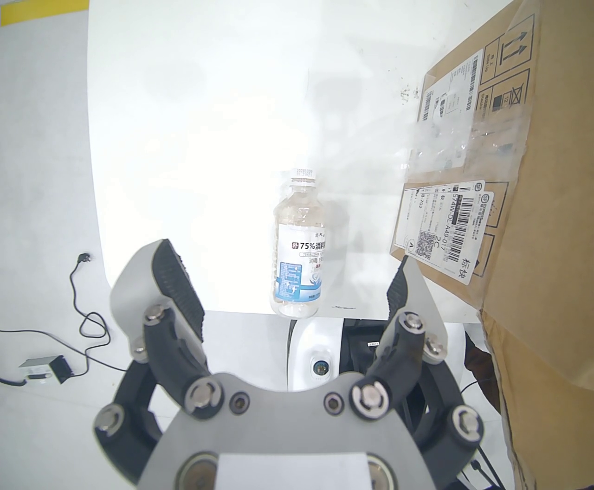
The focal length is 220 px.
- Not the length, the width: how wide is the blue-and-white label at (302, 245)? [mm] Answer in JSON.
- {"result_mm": 51}
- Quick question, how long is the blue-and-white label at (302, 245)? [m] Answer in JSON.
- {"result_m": 0.088}
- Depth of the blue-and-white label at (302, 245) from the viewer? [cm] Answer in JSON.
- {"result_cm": 24.6}
